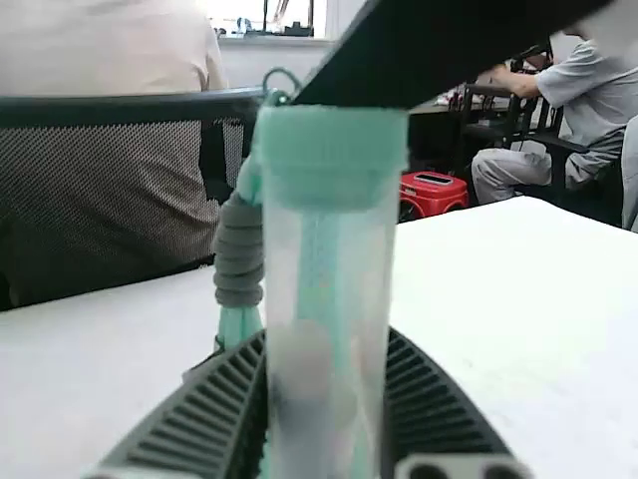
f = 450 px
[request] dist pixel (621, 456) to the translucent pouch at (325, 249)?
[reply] They're about 25.8 cm apart.
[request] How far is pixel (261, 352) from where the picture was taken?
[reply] Depth: 10.3 cm.
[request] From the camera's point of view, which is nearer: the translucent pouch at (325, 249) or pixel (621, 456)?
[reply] The translucent pouch at (325, 249), by the look of it.
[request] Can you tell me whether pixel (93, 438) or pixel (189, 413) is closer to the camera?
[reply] Should be pixel (189, 413).
